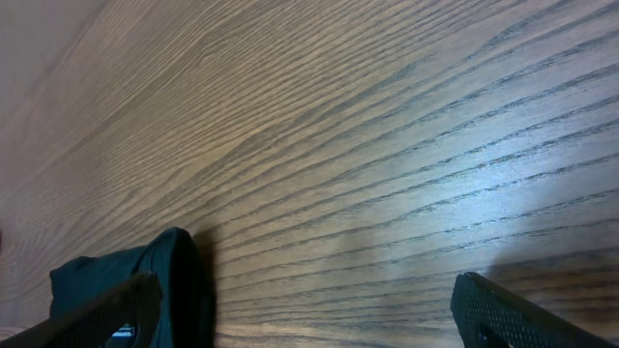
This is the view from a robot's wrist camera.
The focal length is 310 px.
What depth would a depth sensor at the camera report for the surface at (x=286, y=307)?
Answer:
0.182 m
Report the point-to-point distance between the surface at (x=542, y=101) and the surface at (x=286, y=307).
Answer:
0.160 m
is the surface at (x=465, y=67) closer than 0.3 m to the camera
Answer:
yep
